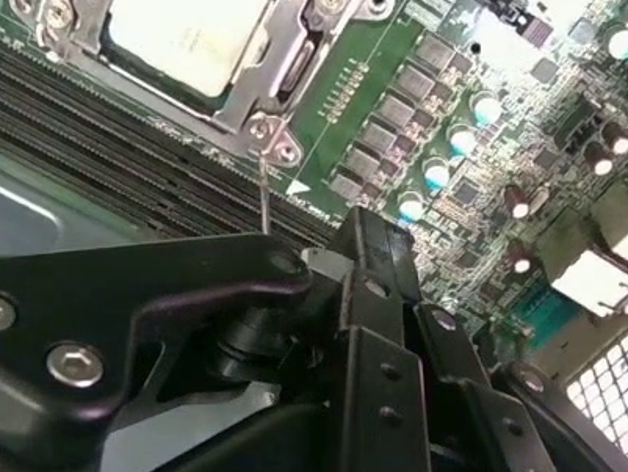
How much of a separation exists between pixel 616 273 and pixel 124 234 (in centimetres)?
17.5

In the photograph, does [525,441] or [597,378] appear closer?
[525,441]

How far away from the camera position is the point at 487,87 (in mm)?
197

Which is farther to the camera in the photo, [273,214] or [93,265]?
[273,214]

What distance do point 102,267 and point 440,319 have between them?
0.07m

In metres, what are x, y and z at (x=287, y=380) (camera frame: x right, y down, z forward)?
(-0.005, 0.027, 0.113)

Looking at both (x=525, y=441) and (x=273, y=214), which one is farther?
(x=273, y=214)

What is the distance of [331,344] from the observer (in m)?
0.10

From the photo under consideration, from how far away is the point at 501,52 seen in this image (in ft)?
0.63

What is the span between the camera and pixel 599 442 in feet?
0.34

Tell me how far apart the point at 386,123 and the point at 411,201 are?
0.03 metres

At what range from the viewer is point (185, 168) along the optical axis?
0.22m

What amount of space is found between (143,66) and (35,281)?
0.447 feet

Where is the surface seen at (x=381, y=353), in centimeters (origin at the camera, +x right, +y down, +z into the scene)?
(1.1, 1.8, 9.6)

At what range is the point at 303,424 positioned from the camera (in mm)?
85

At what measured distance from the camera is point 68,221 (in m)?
0.23

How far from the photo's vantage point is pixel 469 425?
0.09 m
